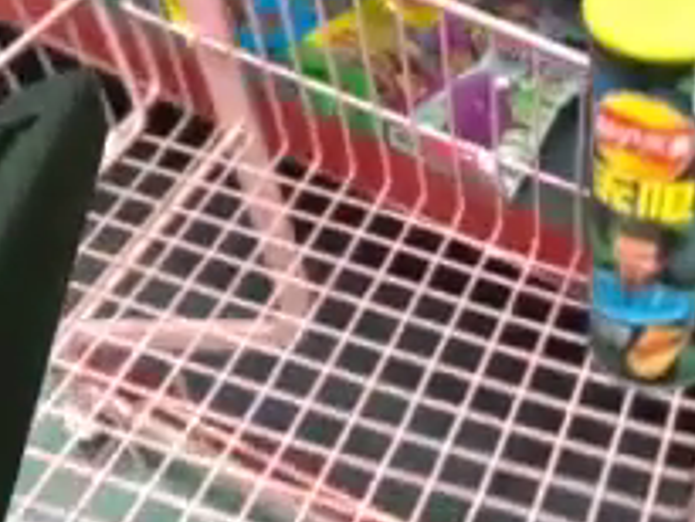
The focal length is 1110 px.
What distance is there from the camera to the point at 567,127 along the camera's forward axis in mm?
808

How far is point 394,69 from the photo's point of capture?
2.702 feet

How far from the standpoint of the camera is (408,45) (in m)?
0.844

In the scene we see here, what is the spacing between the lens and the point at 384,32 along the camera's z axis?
0.846 metres

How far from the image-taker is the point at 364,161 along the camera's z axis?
2.602 feet

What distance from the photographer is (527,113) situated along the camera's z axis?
0.784 m

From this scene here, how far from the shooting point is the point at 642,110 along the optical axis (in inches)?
16.80

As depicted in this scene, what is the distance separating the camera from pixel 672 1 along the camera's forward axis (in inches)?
16.60

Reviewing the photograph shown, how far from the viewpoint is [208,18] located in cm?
67.3
